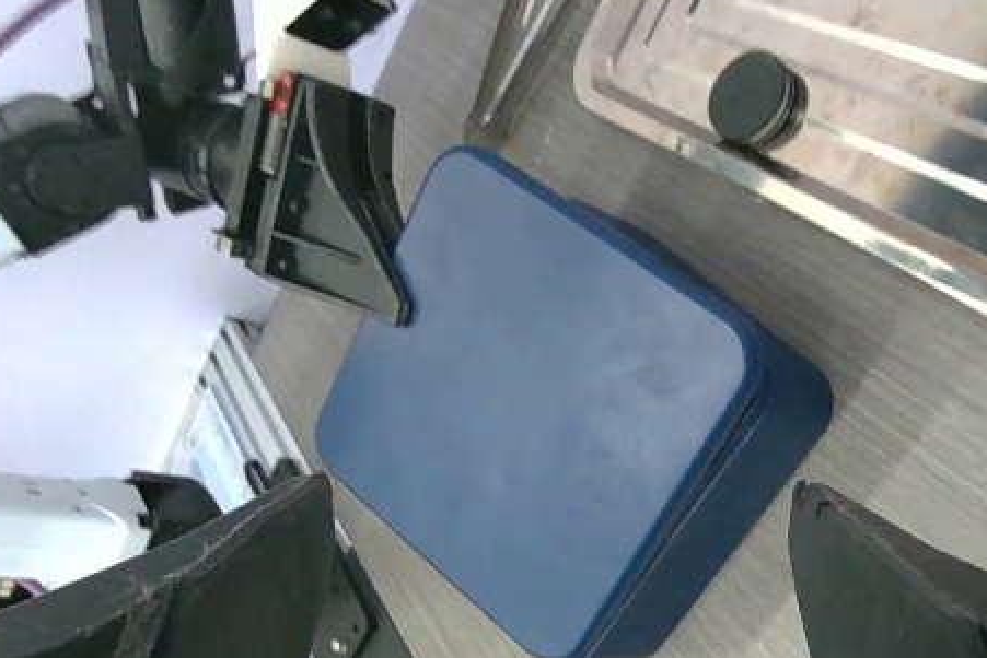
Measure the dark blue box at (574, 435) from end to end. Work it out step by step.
Actual size ≈ 18.7 cm
Edge pixels: (414, 314), (730, 552)
Size in pixels = √((730 - 414)² + (552 - 314)²) = 396 px
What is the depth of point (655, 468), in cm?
34.6
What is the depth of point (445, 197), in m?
0.394
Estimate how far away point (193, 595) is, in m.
0.096
